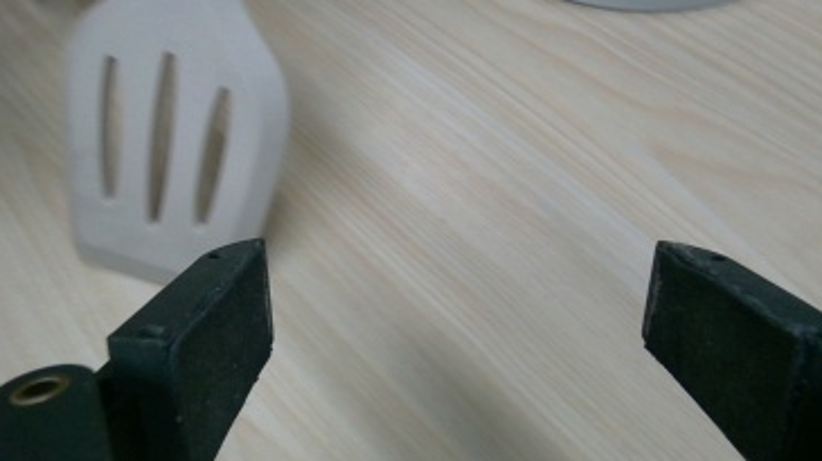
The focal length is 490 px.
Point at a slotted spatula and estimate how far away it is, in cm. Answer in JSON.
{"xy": [212, 106], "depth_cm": 15.4}
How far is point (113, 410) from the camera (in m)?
0.064
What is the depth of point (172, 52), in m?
0.150
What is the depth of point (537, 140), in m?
0.191
